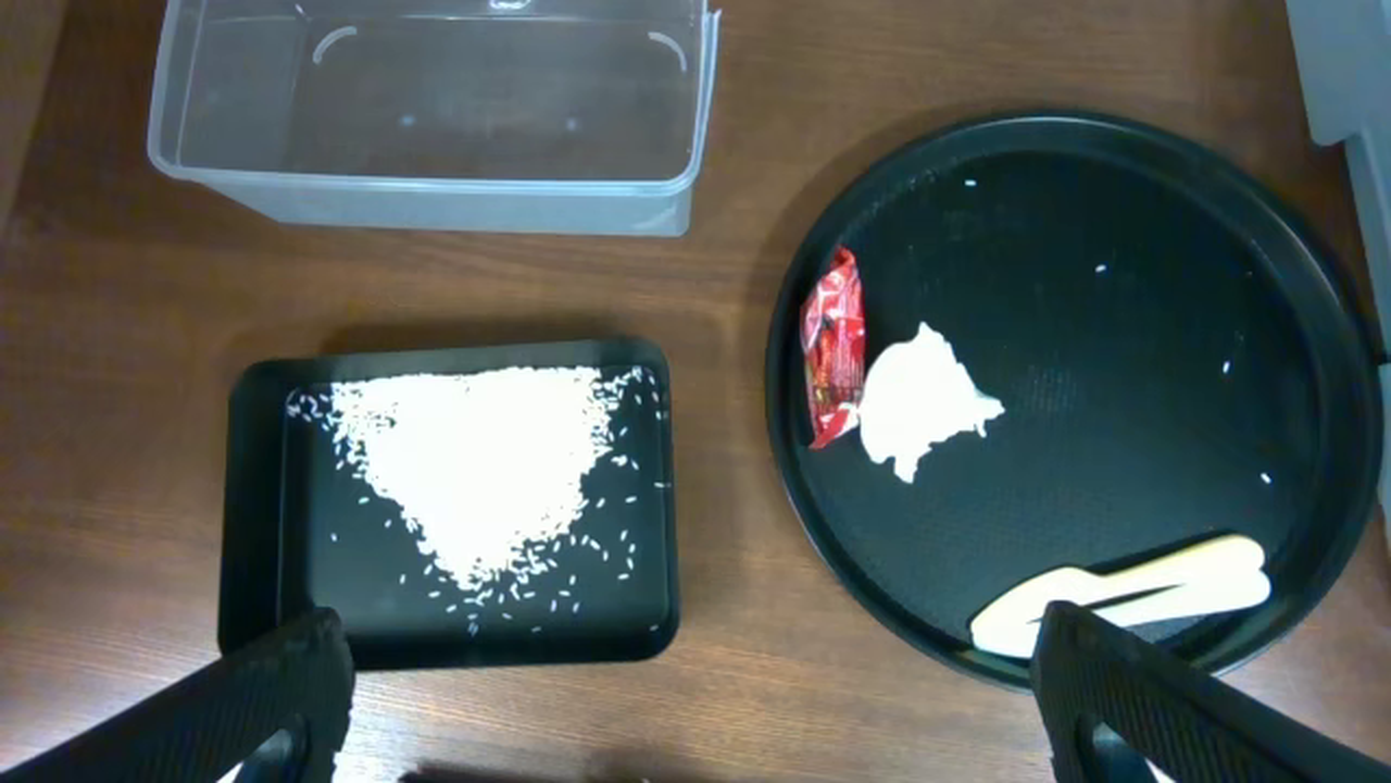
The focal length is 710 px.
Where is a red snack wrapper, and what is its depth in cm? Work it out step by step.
Location: (833, 312)
Edge pixels: (832, 270), (832, 440)
Size in pixels = 440 - 270 = 170 px
Physical size ≈ 10.0 cm
Depth = focal length · physical size / size in pixels = 710 · 10.0 / 170 = 41.8 cm
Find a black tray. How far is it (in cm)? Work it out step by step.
Location: (311, 551)
Edge pixels: (224, 516), (671, 498)
Size in pixels = √((671 - 224)² + (516 - 498)²) = 447 px
Physical size ≈ 26.7 cm
Depth = focal length · physical size / size in pixels = 710 · 26.7 / 447 = 42.4 cm
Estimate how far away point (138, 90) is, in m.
0.51
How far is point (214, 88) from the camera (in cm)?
42.7
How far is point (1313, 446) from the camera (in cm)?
43.0
